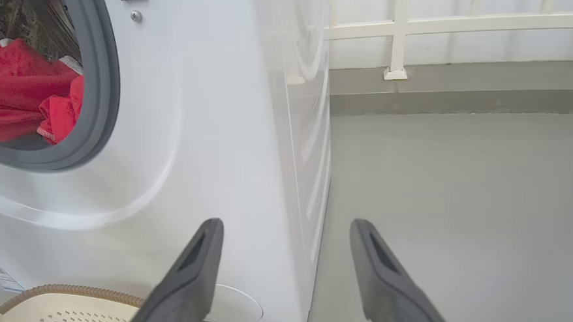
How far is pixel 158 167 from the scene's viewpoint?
1.041 ft

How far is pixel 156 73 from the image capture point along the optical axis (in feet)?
0.88

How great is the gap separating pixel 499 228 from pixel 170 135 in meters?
0.61

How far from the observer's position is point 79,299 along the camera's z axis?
1.331ft

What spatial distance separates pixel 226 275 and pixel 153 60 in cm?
25.1

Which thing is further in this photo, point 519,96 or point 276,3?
point 519,96

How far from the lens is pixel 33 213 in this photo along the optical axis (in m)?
0.40

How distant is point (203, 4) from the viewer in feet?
0.71

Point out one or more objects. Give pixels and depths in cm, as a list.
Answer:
- smooth grey floor [511, 203]: 65.2 cm
- white railing [479, 24]: 100.9 cm
- white front-loading washing machine [224, 137]: 27.0 cm

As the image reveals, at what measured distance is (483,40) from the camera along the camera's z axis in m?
1.11

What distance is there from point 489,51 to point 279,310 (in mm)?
1133

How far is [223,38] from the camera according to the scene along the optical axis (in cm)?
22.7

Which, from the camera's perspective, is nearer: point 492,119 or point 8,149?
point 8,149

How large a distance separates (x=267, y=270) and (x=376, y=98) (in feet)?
2.65

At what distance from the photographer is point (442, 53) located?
45.28 inches

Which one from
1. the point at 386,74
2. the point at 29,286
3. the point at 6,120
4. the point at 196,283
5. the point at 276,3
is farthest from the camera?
the point at 386,74

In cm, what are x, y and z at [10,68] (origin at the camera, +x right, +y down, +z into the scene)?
(-29.1, -9.8, 33.4)

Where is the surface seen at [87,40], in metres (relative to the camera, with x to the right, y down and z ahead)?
(-0.161, -0.097, 0.263)
